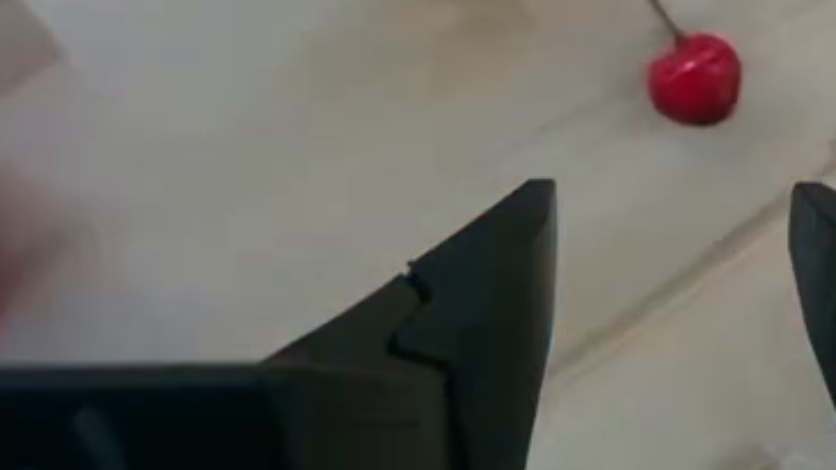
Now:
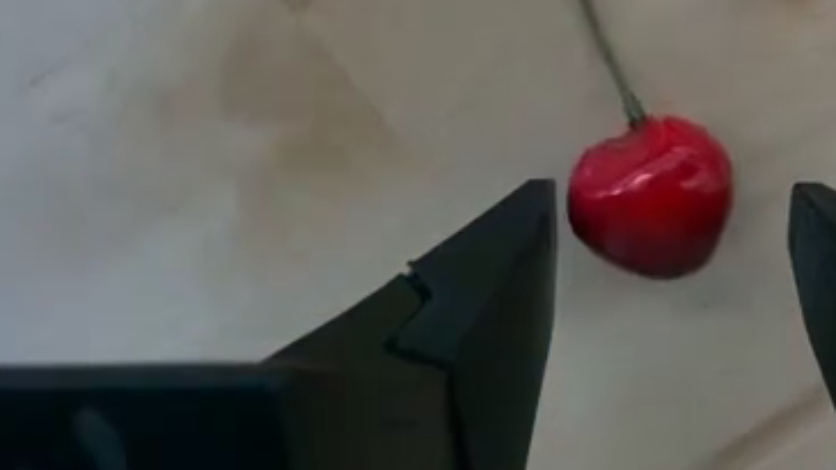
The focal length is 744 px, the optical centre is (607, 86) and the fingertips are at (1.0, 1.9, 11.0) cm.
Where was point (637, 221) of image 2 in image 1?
[683, 94]
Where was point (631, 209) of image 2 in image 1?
[678, 88]
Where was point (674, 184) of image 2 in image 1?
[705, 72]
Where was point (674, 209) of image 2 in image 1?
[706, 86]
